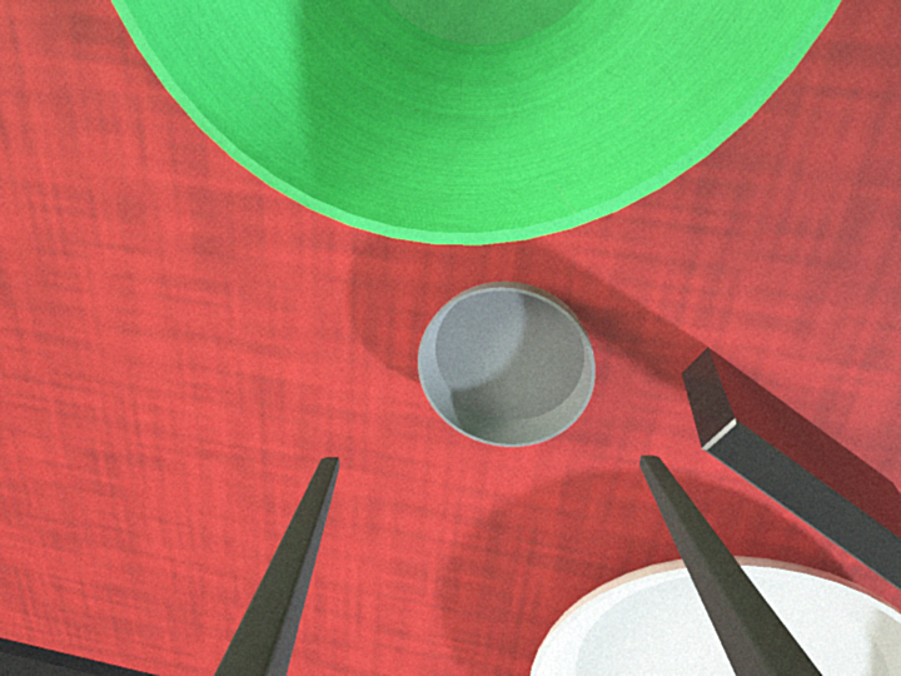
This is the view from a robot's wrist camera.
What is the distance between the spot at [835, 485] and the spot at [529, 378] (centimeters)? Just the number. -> 8.8
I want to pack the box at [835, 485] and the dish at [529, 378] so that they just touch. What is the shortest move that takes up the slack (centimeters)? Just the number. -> 2.6
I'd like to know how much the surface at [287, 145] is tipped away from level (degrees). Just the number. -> 60
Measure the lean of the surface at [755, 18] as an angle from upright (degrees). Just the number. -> 31
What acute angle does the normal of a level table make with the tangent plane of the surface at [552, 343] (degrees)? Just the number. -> 90
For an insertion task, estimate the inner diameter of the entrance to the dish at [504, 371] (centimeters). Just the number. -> 5.2
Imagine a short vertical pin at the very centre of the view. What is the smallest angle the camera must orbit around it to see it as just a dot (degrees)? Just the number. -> 27
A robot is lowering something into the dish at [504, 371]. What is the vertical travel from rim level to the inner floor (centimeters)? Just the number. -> 1.1
